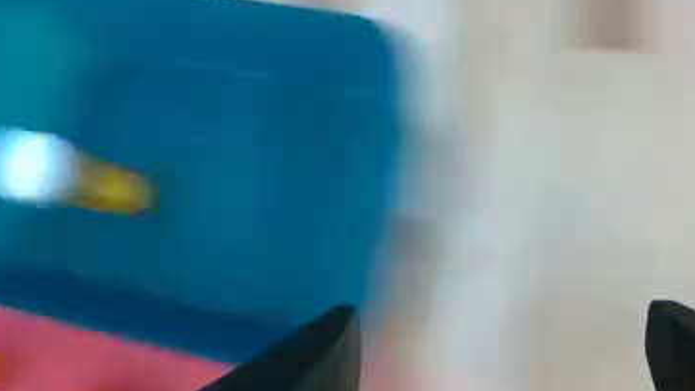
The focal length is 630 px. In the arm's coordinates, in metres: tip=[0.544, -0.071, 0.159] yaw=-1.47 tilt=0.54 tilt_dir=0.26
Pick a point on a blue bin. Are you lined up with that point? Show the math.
Blue bin: pixel (206, 120)
Going straight down, the gripper lands at: (504, 336)
Error right in the image ≈ -0.136 m
Error up in the image ≈ 0.099 m
Image right, in the arm's axes = (cos(yaw), sin(yaw)) = (cos(-1.47), sin(-1.47)) = (0.101, -0.995)
Image up, in the arm's axes = (-sin(yaw), cos(yaw)) = (0.995, 0.101)
Move = error right × image right + error up × image up = -0.136 × (0.101, -0.995) + 0.099 × (0.995, 0.101) = (0.085, 0.145) m
New position = tip + move = (0.544, -0.071) + (0.085, 0.145) = (0.629, 0.074) m
Distance to move = √(0.085² + 0.145²) = 0.168 m
Lined up (within 0.02 m)? 0.168 ≥ 0.02, so no
